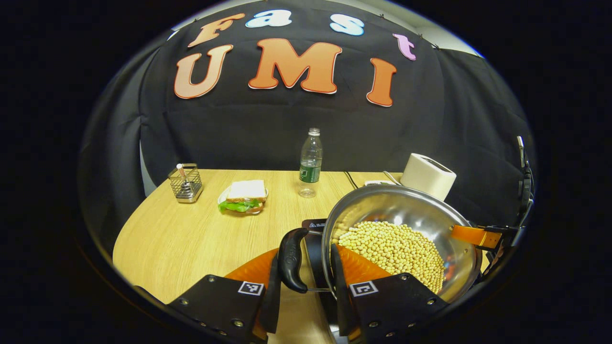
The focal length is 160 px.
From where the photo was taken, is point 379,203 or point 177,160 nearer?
point 379,203

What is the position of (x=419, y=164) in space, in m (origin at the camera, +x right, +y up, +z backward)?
(0.437, 0.050, -0.471)

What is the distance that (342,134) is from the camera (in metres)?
0.624

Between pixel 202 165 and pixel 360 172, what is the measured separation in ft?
2.573

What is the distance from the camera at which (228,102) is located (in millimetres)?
520

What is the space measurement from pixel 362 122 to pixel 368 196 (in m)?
0.501

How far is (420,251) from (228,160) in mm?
776

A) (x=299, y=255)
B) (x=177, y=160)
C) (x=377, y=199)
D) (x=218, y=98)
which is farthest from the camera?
(x=177, y=160)

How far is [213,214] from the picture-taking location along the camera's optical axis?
0.338 meters

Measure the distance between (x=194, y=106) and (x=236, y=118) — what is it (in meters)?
0.237

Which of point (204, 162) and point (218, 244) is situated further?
point (204, 162)

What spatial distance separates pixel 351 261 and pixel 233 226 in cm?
30.4

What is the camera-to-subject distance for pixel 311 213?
39.2 centimetres

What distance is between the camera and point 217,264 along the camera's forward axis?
0.684 feet

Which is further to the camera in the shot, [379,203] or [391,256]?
[379,203]

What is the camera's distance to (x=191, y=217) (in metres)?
0.307

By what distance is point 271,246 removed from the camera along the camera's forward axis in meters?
0.277

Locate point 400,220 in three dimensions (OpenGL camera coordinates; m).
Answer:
(0.178, -0.096, -0.236)

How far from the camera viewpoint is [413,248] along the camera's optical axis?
0.178 meters

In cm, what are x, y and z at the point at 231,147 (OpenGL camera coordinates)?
(-33.9, 14.6, -62.9)

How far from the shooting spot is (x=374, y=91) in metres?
0.513

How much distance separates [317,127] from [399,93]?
445mm

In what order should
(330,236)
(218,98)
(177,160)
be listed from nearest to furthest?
(330,236) < (218,98) < (177,160)
